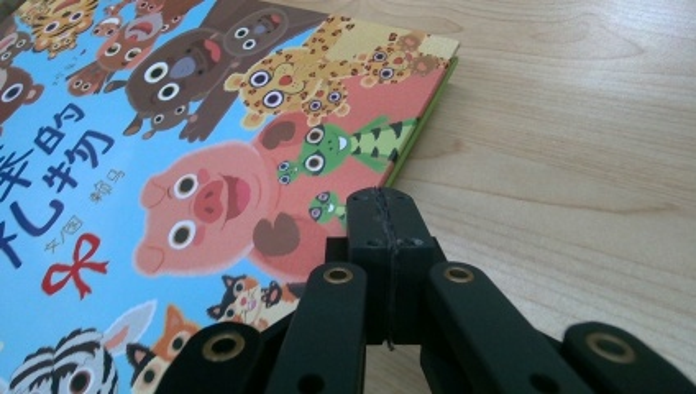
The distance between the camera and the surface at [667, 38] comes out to 13.3 cm.
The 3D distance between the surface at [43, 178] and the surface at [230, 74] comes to 8.7 cm.
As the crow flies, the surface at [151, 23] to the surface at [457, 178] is 16.6 cm.
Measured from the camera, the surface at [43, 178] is 14.4 cm away.
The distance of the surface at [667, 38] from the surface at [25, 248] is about 25.0 cm.
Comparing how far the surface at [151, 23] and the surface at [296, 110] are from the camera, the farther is the surface at [151, 23].
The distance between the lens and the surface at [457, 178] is 12.7 cm.
